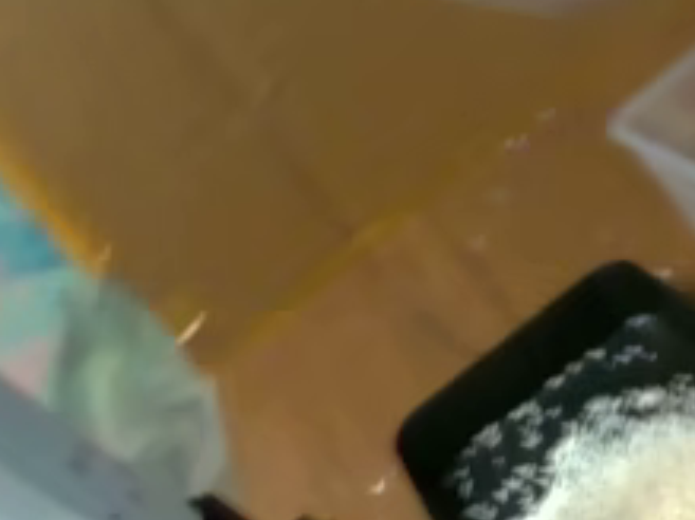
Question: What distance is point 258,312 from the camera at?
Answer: 103.0cm

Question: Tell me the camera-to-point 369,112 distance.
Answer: 98.9cm

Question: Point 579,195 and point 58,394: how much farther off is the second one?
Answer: 20.8cm

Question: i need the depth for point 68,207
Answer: 95.2cm

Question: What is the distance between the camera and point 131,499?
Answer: 44.5cm

